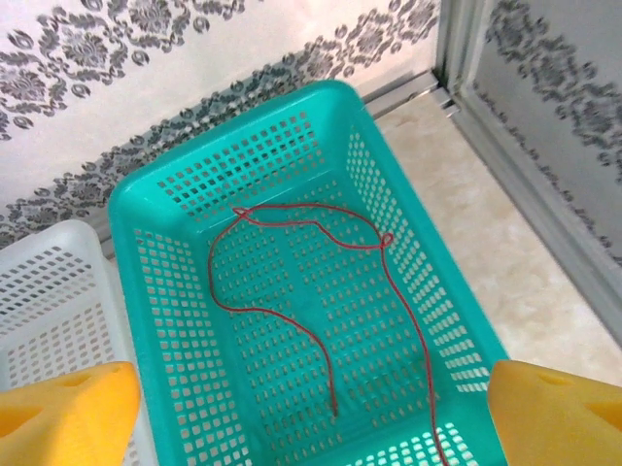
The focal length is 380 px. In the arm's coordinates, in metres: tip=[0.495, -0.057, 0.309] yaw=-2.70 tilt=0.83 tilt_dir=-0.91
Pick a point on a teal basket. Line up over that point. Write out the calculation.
Teal basket: pixel (236, 382)
Spot straight below the gripper: (385, 379)
Offset right in the picture ≈ -0.148 m
Offset up in the picture ≈ -0.002 m
Picture right, in the arm's axes = (cos(yaw), sin(yaw)) = (cos(-2.70), sin(-2.70)) = (-0.904, -0.427)
Picture up, in the arm's axes = (-sin(yaw), cos(yaw)) = (0.427, -0.904)
Move = offset right × picture right + offset up × picture up = -0.148 × (-0.904, -0.427) + (-0.002) × (0.427, -0.904) = (0.133, 0.065) m
Goal = tip + move = (0.495, -0.057) + (0.133, 0.065) = (0.628, 0.008) m
Distance to move = √(0.133² + 0.065²) = 0.148 m
Already lined up (within 0.02 m)? 0.148 ≥ 0.02, so no
